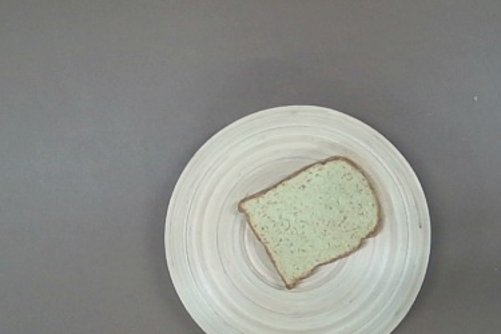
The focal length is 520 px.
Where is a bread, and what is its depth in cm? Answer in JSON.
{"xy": [314, 217], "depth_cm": 59.2}
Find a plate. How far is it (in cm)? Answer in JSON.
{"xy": [321, 323], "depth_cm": 60.1}
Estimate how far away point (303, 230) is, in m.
0.594
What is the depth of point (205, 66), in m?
0.627
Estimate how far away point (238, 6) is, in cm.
62.4
